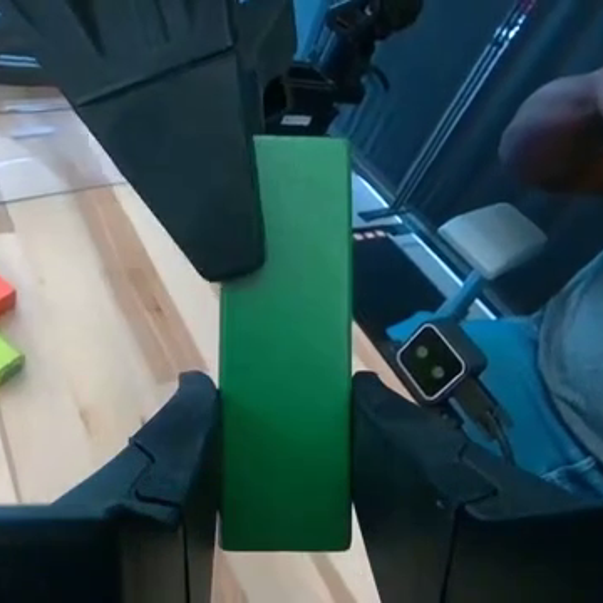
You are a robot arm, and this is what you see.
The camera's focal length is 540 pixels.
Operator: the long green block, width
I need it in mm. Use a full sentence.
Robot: The long green block is approximately 23 millimeters in width.
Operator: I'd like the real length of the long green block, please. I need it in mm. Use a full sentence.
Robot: The physical length of the long green block comes to roughly 73 millimeters.
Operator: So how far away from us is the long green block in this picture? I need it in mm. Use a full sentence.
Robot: The photo places the long green block at a depth of 96 millimeters.
